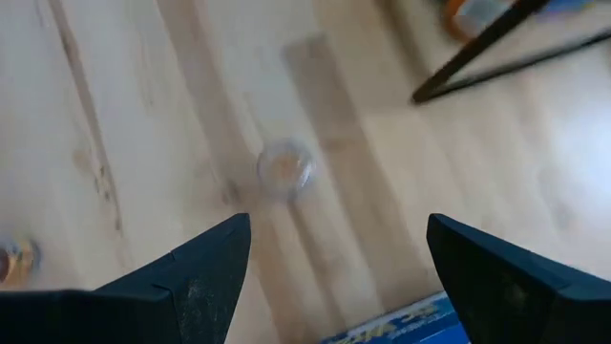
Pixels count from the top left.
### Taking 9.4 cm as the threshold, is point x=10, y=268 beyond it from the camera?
Yes

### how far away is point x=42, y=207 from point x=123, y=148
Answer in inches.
Around 3.1 in

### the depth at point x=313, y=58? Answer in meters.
Around 0.277 m

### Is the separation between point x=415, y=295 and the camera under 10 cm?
No

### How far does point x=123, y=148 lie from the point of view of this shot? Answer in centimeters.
Around 25.8 cm

